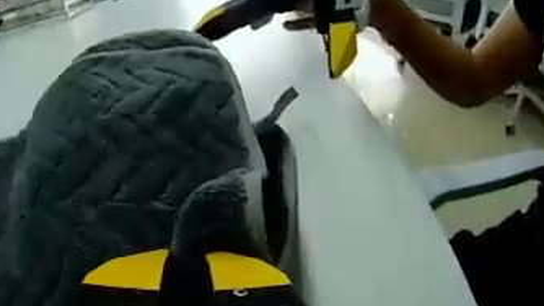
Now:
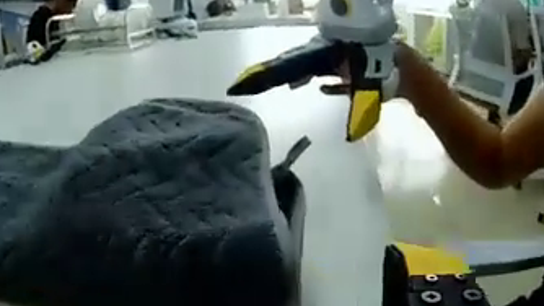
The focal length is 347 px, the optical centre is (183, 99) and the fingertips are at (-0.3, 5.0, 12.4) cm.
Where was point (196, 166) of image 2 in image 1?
[170, 133]
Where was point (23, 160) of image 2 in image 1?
out of view
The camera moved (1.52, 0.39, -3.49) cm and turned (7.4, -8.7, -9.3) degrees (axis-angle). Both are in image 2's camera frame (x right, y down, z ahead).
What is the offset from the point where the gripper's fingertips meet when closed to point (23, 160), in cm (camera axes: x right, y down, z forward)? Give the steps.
In image 1: out of view, so can't triangulate
Depth by eye ≈ 29.4 cm
Right of the camera ≈ -14.8 cm
Down from the camera ≈ 5.7 cm
From the fingertips = (right, down, depth) − fingertips = (-14.8, 5.7, 29.4) − (-0.3, 5.0, 12.4) = (-14.5, 0.7, 17.0) cm
Would the fingertips close on that exact spot? no
